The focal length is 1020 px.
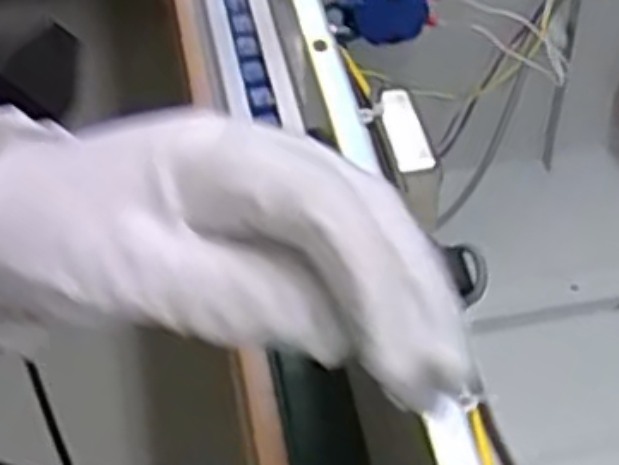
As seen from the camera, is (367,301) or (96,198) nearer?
(367,301)

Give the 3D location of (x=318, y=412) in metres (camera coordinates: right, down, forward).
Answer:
(0.005, 0.113, 0.642)

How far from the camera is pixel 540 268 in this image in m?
0.658

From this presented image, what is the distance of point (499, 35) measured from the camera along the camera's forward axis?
57.8cm

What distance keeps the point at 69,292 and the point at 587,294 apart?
46.6 cm

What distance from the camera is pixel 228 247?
0.806 ft

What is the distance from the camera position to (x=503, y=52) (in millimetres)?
578

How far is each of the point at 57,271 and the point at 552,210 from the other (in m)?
0.507

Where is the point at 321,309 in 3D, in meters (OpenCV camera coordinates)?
(0.003, 0.018, 0.238)

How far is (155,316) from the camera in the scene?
241 millimetres

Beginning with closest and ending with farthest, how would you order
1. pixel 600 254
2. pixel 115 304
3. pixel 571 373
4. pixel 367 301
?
pixel 367 301 → pixel 115 304 → pixel 571 373 → pixel 600 254

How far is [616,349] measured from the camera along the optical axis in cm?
62.3

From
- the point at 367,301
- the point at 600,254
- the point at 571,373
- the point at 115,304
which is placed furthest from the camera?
the point at 600,254

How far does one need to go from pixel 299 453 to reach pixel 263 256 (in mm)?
416

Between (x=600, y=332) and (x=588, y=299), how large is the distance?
2.4 centimetres

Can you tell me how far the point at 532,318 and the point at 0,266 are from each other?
0.438 m

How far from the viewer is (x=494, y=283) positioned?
64.7cm

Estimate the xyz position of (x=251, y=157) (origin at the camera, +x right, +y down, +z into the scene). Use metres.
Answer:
(-0.014, -0.018, 0.242)

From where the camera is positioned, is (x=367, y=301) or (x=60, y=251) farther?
(x=60, y=251)

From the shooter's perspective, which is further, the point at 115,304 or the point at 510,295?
the point at 510,295

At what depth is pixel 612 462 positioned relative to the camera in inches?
22.12

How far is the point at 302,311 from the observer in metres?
0.238

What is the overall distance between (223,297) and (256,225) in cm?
1.9
